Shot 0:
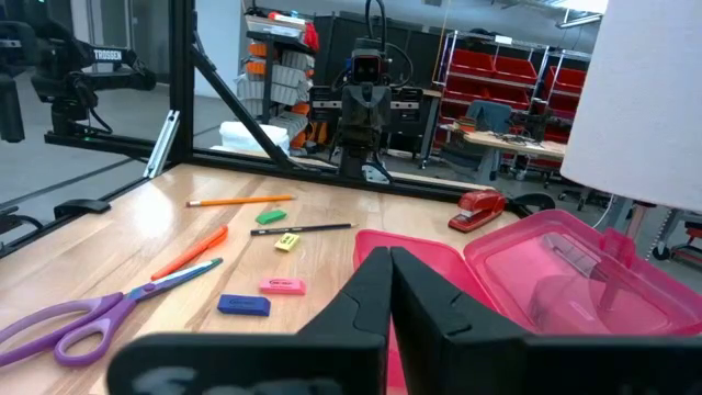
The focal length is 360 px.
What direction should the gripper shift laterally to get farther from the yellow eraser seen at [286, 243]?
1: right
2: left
1
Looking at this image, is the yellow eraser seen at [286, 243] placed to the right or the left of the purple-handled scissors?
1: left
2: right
2
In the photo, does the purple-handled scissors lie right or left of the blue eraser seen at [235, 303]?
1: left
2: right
1
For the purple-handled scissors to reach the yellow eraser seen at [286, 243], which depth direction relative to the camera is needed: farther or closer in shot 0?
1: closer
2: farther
2
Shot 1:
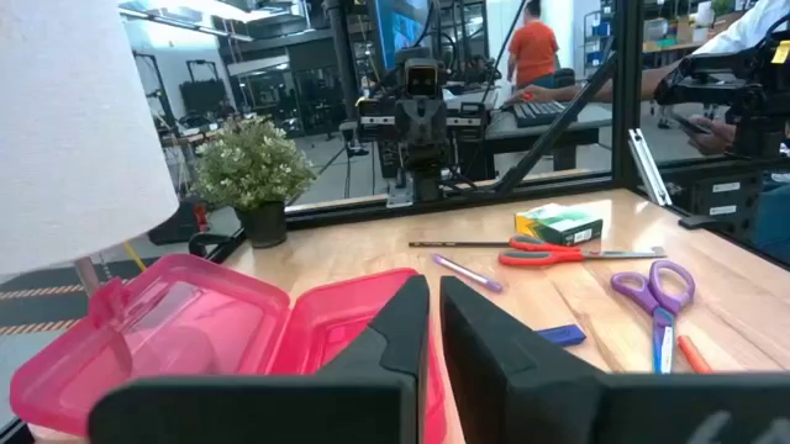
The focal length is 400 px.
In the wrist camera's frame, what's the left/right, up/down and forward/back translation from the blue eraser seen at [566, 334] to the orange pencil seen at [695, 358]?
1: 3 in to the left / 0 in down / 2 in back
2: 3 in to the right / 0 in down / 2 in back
2
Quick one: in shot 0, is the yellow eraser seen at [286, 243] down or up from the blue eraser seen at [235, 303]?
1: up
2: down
1
